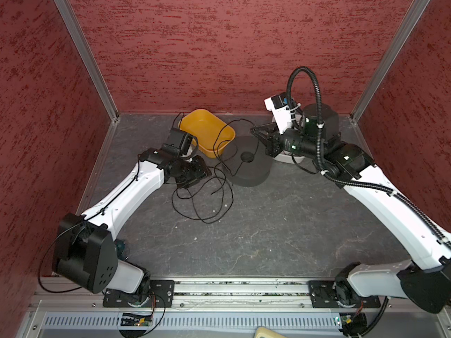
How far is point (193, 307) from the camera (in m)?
0.74
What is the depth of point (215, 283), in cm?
79.3
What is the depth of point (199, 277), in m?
0.81
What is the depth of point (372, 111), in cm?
114.8
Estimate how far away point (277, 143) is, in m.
0.61
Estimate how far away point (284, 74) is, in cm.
107.2
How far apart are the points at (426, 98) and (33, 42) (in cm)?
125.0
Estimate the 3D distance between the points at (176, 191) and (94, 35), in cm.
67.5
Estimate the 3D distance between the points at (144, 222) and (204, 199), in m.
0.23
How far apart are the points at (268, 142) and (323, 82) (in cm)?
63.3
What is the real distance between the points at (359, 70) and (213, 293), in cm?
102.0
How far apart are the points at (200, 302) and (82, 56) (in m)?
0.98
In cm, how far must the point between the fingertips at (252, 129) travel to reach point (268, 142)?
6.7
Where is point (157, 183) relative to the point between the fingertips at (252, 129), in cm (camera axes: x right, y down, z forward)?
-22.9, 12.5, -11.9
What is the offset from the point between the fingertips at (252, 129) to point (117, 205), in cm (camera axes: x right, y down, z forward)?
-28.0, 15.0, -21.5
